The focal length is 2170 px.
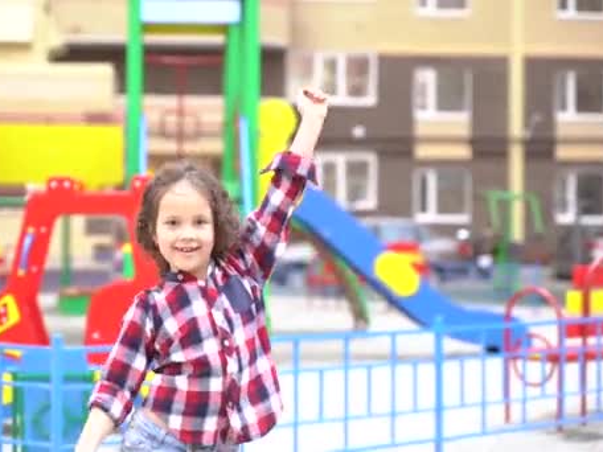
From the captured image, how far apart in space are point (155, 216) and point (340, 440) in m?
6.21

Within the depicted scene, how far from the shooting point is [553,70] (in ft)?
115

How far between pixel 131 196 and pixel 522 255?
20.4 meters

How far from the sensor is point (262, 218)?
407 centimetres

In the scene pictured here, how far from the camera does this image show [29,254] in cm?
1205

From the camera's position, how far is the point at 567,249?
3189 centimetres

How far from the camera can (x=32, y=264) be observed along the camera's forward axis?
11.9m

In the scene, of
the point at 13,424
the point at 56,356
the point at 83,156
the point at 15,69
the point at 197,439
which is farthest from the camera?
the point at 15,69

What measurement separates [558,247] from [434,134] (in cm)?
311

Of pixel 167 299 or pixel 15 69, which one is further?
pixel 15 69

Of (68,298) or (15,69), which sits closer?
(68,298)

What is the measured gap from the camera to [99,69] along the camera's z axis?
3197 centimetres

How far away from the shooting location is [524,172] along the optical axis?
114 ft

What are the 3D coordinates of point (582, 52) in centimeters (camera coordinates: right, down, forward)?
(455, -282, 3511)

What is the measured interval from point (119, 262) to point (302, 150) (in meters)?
25.8

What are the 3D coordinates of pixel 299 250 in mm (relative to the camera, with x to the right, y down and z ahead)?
(-27, 338, 29956)

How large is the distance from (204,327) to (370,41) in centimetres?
3049

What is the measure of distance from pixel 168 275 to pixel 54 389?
9.43 feet

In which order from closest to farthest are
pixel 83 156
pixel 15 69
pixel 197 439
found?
pixel 197 439 < pixel 83 156 < pixel 15 69

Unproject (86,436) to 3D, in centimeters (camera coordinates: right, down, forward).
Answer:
(-37, 37, 375)

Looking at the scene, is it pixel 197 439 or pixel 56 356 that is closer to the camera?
pixel 197 439

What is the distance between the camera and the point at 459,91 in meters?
34.8

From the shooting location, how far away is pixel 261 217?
13.4 feet
